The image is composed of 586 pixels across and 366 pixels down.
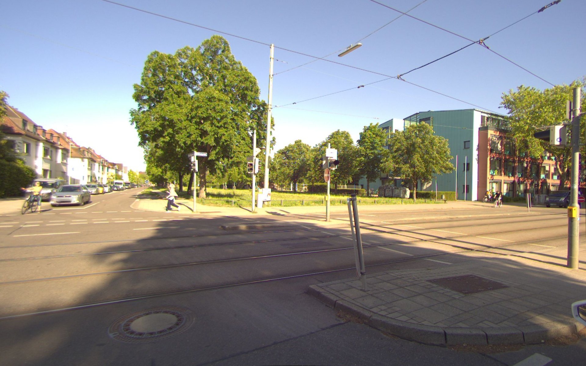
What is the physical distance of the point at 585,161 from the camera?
2060 inches

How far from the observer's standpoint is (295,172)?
6266cm

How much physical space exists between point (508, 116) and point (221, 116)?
4319cm

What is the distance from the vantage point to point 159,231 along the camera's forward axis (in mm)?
9113

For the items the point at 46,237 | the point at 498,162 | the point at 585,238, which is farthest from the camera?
the point at 498,162

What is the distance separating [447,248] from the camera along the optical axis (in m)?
7.60

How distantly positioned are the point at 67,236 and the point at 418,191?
42220 millimetres

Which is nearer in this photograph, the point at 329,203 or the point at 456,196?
the point at 329,203

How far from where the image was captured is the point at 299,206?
21.4 meters

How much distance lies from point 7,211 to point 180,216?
32.8 feet

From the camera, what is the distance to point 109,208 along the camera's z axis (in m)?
18.0

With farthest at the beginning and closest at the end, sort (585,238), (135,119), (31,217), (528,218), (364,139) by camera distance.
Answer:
(364,139)
(135,119)
(528,218)
(31,217)
(585,238)

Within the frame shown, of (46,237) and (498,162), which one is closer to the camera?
(46,237)

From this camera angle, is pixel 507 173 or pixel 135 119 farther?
pixel 507 173

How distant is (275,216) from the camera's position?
49.2 ft

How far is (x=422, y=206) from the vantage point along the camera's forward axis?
26920 millimetres

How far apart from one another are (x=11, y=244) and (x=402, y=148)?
1425 inches

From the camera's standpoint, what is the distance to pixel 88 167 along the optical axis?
70.6 meters

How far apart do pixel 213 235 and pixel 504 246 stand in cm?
789

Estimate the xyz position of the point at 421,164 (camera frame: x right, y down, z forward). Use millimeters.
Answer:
(14103, -2193, 33644)

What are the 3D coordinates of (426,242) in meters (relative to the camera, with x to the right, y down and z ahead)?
(3.67, 1.53, 8.39)

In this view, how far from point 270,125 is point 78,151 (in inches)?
2605

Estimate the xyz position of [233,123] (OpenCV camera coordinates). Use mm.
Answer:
(-4880, -4755, 23870)
